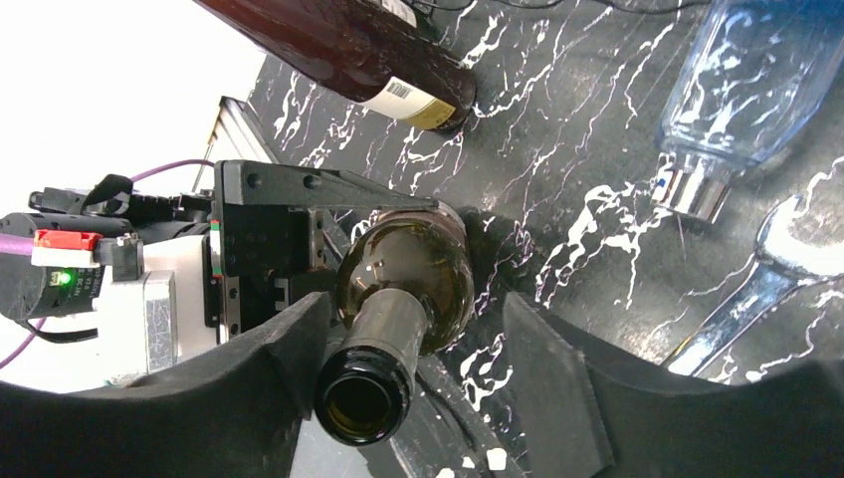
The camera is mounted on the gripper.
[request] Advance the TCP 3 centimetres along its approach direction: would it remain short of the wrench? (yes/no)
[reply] Yes.
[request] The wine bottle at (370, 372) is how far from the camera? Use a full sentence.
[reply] The distance from the camera to the wine bottle at (370, 372) is 12.8 centimetres.
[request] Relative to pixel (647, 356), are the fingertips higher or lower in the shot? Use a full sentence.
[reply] In the shot, the fingertips appear higher than pixel (647, 356).
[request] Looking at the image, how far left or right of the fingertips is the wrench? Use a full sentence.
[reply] The left/right displacement of the wrench relative to the tool tip is 21.8 centimetres right.
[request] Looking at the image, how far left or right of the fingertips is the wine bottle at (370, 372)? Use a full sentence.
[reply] The TCP must translate sideways to align with the wine bottle at (370, 372), by 1.4 centimetres left.
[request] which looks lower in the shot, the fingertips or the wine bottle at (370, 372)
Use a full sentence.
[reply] The wine bottle at (370, 372) is lower in the shot.
